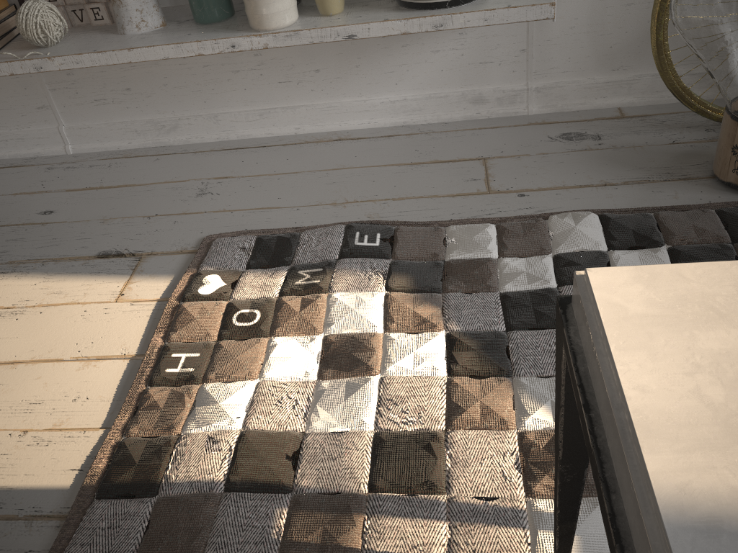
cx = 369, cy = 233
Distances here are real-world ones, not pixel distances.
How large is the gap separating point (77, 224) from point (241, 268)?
54 cm

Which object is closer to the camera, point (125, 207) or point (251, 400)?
point (251, 400)

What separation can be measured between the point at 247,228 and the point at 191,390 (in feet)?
1.62

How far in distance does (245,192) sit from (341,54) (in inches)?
18.0

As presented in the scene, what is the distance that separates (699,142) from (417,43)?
0.74m

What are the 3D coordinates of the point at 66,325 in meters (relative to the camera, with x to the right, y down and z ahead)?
(-0.61, 0.19, 1.30)

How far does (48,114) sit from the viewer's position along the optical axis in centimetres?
190

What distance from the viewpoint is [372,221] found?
142cm

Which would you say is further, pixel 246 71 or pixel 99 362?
pixel 246 71

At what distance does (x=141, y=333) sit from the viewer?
4.09 feet

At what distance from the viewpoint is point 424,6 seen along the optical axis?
136 cm

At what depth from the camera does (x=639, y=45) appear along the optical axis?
5.40ft

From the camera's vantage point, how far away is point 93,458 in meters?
1.02

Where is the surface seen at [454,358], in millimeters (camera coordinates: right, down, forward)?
(142, 210, 1062)

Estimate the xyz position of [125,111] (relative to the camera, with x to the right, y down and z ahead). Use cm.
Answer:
(-72, -36, 188)

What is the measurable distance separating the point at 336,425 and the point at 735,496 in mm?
732

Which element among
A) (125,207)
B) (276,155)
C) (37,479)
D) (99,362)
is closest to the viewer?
(37,479)

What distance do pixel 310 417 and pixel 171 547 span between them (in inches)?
10.5

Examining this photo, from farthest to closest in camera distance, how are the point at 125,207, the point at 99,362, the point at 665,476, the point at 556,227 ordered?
the point at 125,207 > the point at 556,227 > the point at 99,362 > the point at 665,476

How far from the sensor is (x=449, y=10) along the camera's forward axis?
135 centimetres

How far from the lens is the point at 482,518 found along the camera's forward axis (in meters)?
0.83

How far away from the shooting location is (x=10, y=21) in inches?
63.7

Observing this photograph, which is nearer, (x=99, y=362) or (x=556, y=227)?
(x=99, y=362)
